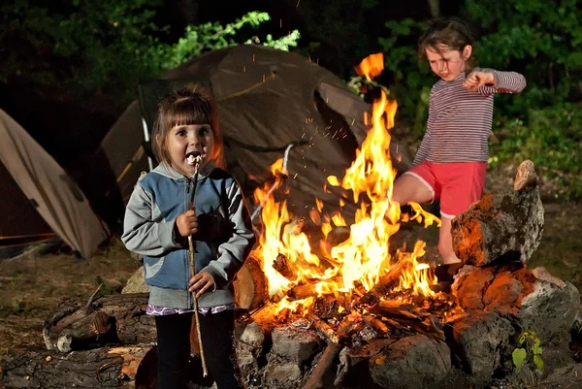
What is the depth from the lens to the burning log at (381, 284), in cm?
462.1
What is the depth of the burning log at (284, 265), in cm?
462.5
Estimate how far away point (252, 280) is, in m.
4.37
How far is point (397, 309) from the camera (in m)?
4.25
